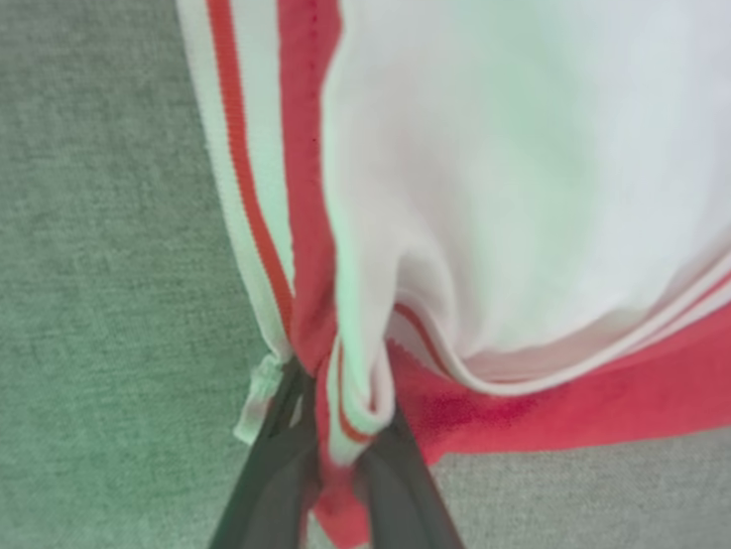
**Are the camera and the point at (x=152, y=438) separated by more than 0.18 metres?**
no

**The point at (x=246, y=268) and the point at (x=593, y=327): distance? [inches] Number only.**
2.7

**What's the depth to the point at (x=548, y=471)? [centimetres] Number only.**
12.2

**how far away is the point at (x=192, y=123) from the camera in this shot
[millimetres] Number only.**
76

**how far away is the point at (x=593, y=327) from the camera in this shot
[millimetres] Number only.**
97

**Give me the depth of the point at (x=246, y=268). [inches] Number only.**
3.4

